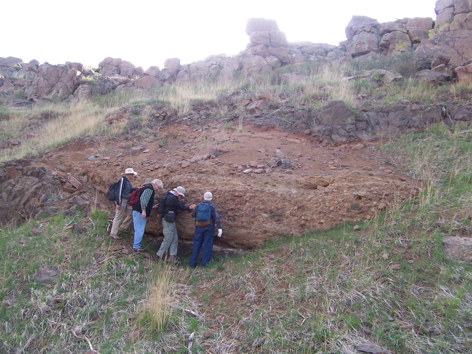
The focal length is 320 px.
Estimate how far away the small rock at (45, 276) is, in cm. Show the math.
Opposite edges: (35, 276), (59, 275)
Physical size: about 38.6 cm
Size in the image = sqrt((59 - 35)^2 + (276 - 275)^2) = 24 px
Distance = focal length * physical size / size in the image = 320 * 38.6 / 24 = 514.7 cm
